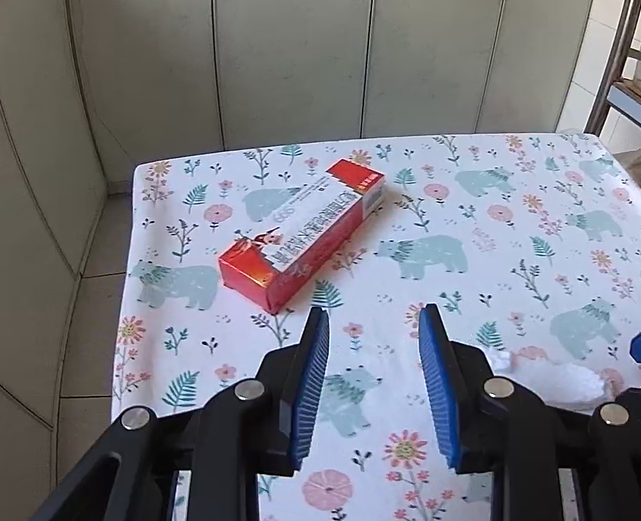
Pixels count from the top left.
Of point [640, 165] and point [498, 112], the lower depth value goes to point [640, 165].
Measured from the camera, the farther of point [437, 341] and point [630, 125] is point [630, 125].
Along the camera's viewing axis, point [588, 17] is 0.855 meters out.
The distance from the camera to point [101, 328] is 0.749 meters.
The z-distance from the camera to point [478, 186] is 0.320 meters.
distance from point [640, 165] to point [498, 112] is roughly 0.616 meters
The vector from point [630, 125] to point [437, 341] has a length of 1.253 meters.
